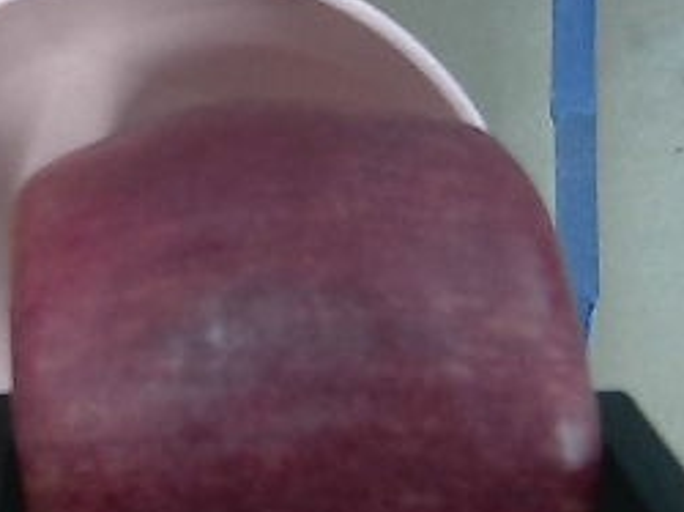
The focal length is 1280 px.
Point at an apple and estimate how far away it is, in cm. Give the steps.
Pixel: (307, 439)
Endpoints: (15, 420), (597, 420)
Apparent span = 597 − 15 = 582 px
Real span ≈ 6.2 cm
Distance = focal length × real span / apparent span = 1280 × 6.2 / 582 = 13.6 cm
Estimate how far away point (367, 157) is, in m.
0.15
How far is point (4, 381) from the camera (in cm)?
23.1
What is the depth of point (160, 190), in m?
0.15
